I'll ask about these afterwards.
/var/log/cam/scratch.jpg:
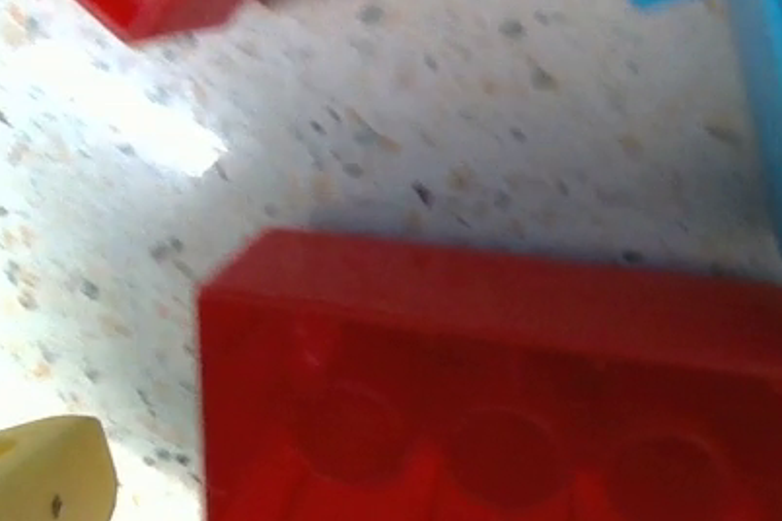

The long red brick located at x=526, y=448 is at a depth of 7.8 centimetres.
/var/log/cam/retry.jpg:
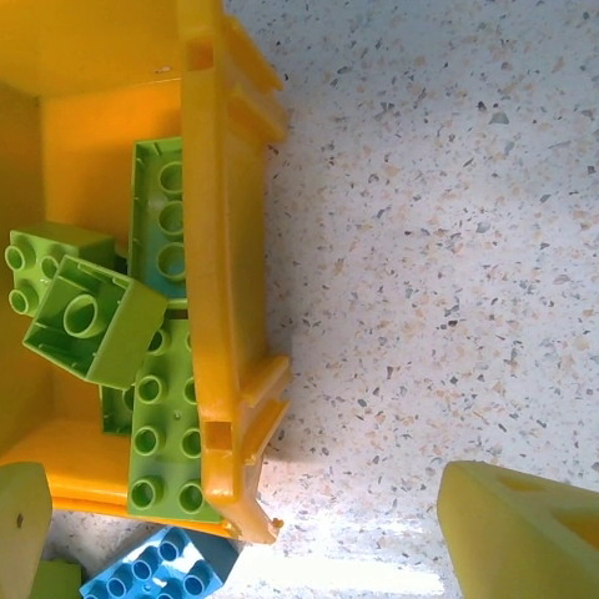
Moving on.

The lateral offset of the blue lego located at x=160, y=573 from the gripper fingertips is 3.2 centimetres left.
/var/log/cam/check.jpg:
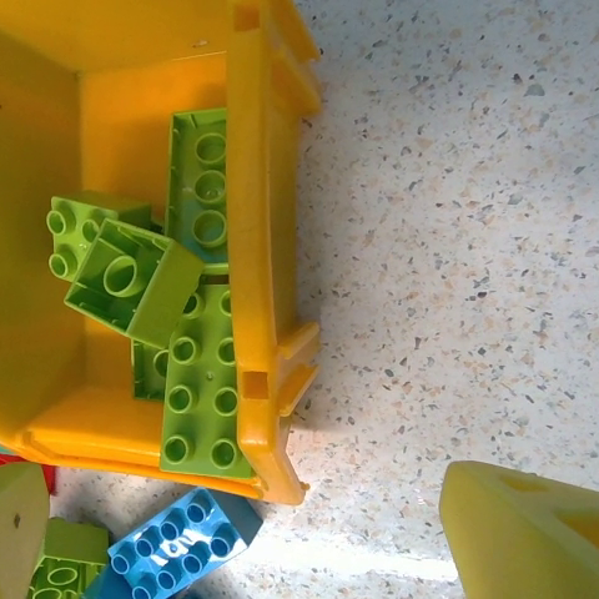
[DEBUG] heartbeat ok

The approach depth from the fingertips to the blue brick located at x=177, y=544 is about 7.1 centimetres.
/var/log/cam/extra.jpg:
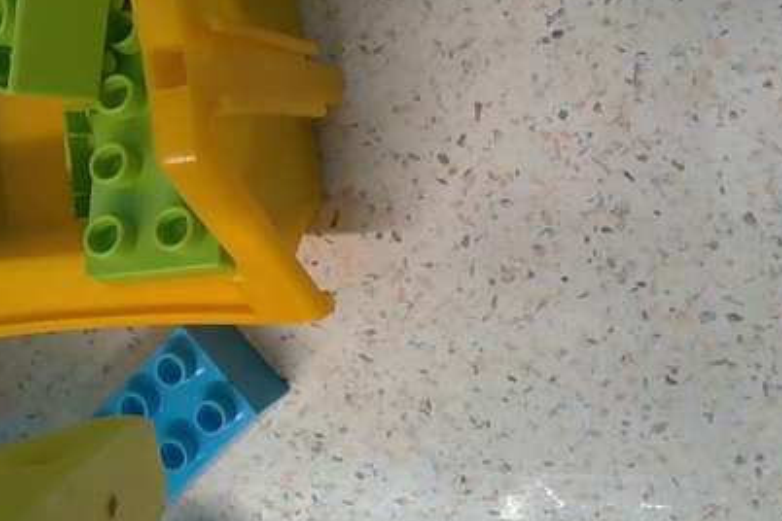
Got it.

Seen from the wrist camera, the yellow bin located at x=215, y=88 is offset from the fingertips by 4.7 centimetres left.
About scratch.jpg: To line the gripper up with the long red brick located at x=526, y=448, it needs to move 0.4 centimetres right.
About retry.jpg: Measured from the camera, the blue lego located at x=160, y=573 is 19.7 centimetres away.
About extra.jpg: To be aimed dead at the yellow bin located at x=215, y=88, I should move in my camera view up.
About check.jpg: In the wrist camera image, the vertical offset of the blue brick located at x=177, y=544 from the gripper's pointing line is 11.0 centimetres down.
